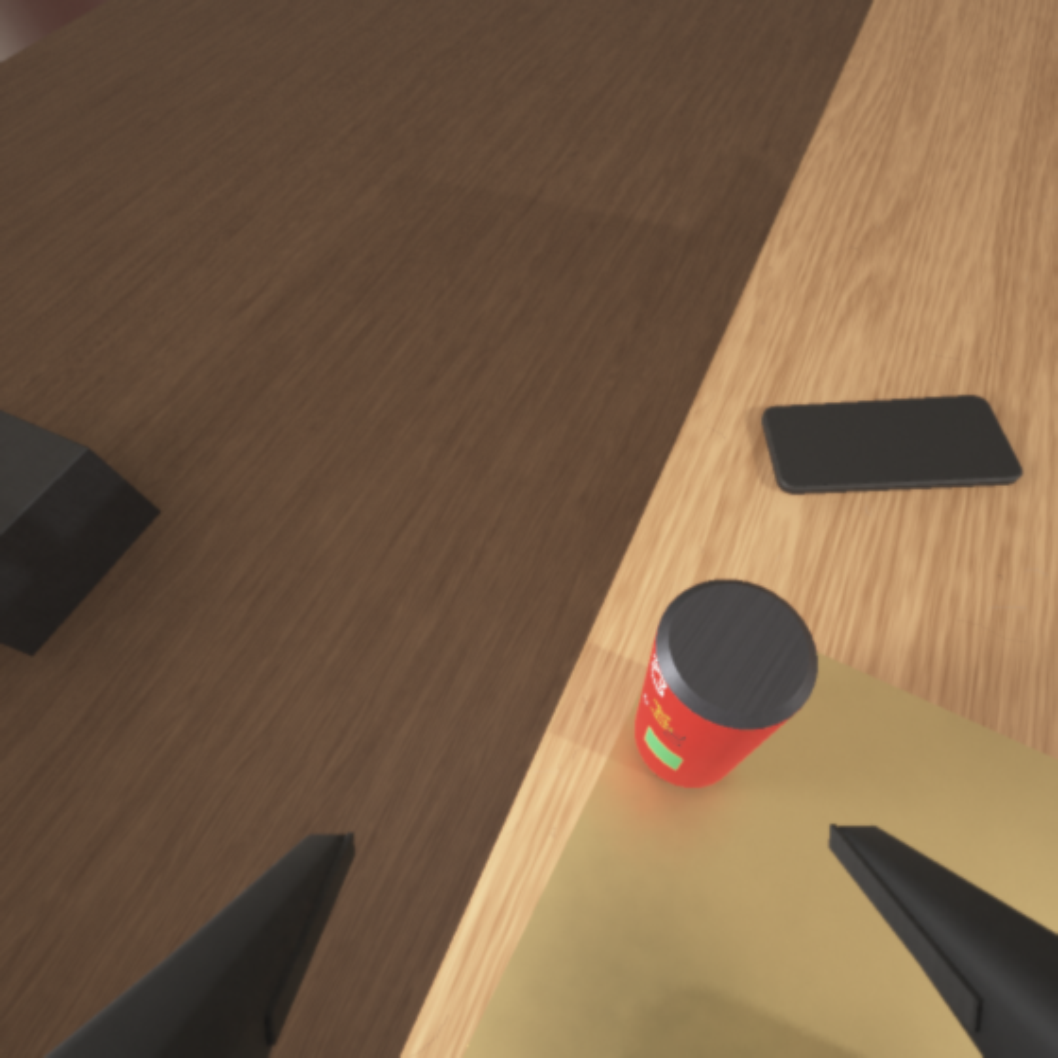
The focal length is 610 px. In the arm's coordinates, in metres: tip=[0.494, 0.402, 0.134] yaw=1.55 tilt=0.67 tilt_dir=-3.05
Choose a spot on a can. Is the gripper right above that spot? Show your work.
Can: at (720, 679)
Spot straight below the gripper: (593, 875)
Error right in the image: about 0.045 m
Error up in the image: about 0.051 m
Image right, in the arm's axes = (cos(yaw), sin(yaw)) = (cos(1.55), sin(1.55)) = (0.021, 1.000)
Image up, in the arm's axes = (-sin(yaw), cos(yaw)) = (-1.000, 0.021)
Move = error right * image right + error up * image up = 0.045 * (0.021, 1.000) + 0.051 * (-1.000, 0.021) = (-0.050, 0.046) m
Goal = tip + move = (0.494, 0.402) + (-0.050, 0.046) = (0.444, 0.448) m
Length of the move = sqrt((-0.050)^2 + 0.046^2) = 0.068 m
Lined up (within 0.02 m)? 0.068 >= 0.02, so no
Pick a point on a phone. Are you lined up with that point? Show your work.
Phone: at (888, 444)
Spot straight below the gripper: (593, 875)
Error right in the image: about 0.205 m
Error up in the image: about 0.234 m
Image right, in the arm's axes = (cos(yaw), sin(yaw)) = (cos(1.55), sin(1.55)) = (0.021, 1.000)
Image up, in the arm's axes = (-sin(yaw), cos(yaw)) = (-1.000, 0.021)
Move = error right * image right + error up * image up = 0.205 * (0.021, 1.000) + 0.234 * (-1.000, 0.021) = (-0.230, 0.210) m
Goal = tip + move = (0.494, 0.402) + (-0.230, 0.210) = (0.264, 0.612) m
Length of the move = sqrt((-0.230)^2 + 0.210^2) = 0.311 m
Lined up (within 0.02 m)? 0.311 >= 0.02, so no
